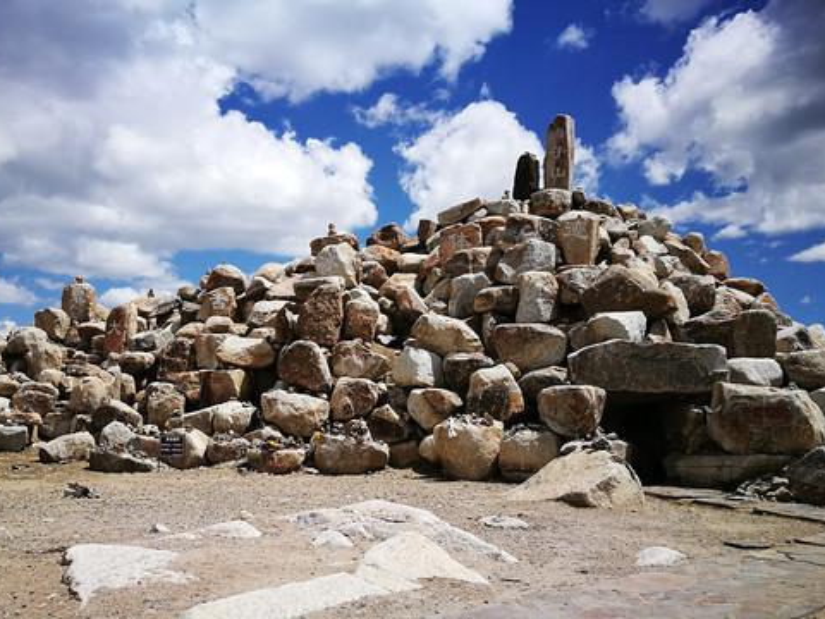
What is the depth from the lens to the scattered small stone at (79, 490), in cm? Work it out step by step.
Edges: (62, 492), (99, 494)
True span across the line of sight ≈ 38.3 cm
Span in the image = √((99 - 62)² + (494 - 492)²) = 37 px
Focal length ≈ 680 px
Distance from the camera = focal length · true span / span in the image = 680 · 38.3 / 37 = 703.9 cm
